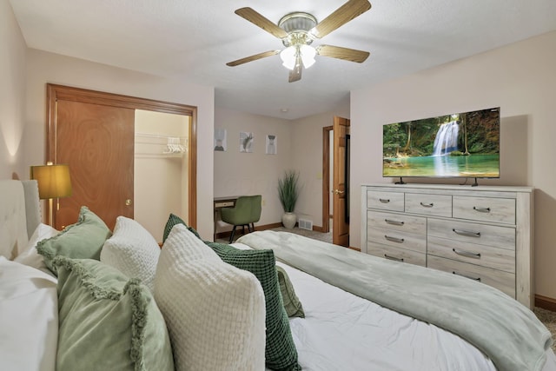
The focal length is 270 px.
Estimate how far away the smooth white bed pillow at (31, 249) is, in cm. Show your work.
Endpoints: (52, 227), (34, 268)
Physical size: about 17.7 cm
Size in the image = sqrt((52 - 34)^2 + (268 - 227)^2) = 45 px
Distance = focal length * physical size / size in the image = 270 * 17.7 / 45 = 106.2 cm
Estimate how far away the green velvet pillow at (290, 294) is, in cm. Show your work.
Endpoints: (276, 264), (298, 317)
Physical size: about 23.6 cm
Size in the image = sqrt((298 - 276)^2 + (317 - 264)^2) = 57 px
Distance = focal length * physical size / size in the image = 270 * 23.6 / 57 = 111.8 cm
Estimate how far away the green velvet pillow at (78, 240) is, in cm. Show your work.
Endpoints: (47, 268), (104, 221)
Physical size: about 30.1 cm
Size in the image = sqrt((104 - 47)^2 + (268 - 221)^2) = 74 px
Distance = focal length * physical size / size in the image = 270 * 30.1 / 74 = 109.8 cm
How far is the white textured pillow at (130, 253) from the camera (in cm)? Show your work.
Endpoints: (104, 243), (155, 272)
Physical size: about 23.1 cm
Size in the image = sqrt((155 - 104)^2 + (272 - 243)^2) = 59 px
Distance = focal length * physical size / size in the image = 270 * 23.1 / 59 = 105.7 cm
